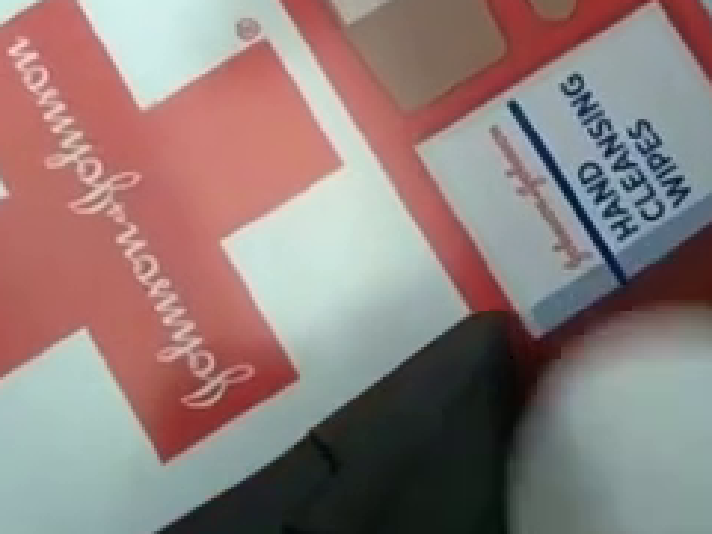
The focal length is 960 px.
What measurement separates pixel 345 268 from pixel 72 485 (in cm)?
4.0

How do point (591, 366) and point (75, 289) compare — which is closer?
point (591, 366)

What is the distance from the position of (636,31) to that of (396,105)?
30mm

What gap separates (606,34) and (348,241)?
0.039 meters

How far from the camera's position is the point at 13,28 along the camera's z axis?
12.8cm

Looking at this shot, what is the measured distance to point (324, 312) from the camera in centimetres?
11.8

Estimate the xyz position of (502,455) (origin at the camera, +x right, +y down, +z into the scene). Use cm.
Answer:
(1.5, 2.0, 10.2)

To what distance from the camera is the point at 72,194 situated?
12.6 centimetres

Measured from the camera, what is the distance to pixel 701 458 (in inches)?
3.57

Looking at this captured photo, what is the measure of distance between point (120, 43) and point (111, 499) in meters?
0.053

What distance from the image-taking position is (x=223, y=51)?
4.80 inches

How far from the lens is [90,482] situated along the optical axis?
0.407 ft

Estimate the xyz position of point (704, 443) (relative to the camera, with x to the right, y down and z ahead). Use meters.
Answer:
(0.034, 0.017, 0.091)

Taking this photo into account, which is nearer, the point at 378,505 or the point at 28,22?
the point at 378,505

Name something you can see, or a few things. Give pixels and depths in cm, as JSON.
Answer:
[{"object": "small white round bottle", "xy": [692, 502], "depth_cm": 9.0}]

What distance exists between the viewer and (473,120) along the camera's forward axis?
0.114 meters

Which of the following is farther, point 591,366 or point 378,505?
point 591,366

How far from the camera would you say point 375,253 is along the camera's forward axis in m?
0.117
